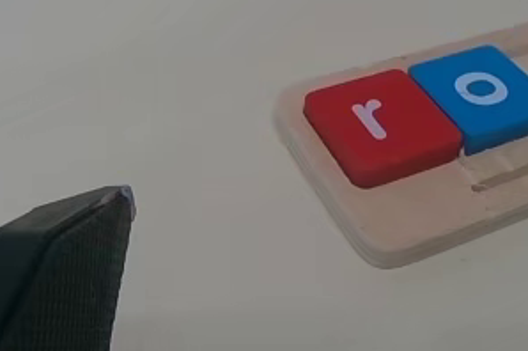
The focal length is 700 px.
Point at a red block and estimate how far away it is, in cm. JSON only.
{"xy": [380, 124], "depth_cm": 17.5}
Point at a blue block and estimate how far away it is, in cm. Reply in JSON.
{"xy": [479, 87], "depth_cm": 18.7}
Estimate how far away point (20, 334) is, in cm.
6.7
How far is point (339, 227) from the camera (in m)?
0.163
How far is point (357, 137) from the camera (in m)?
0.171
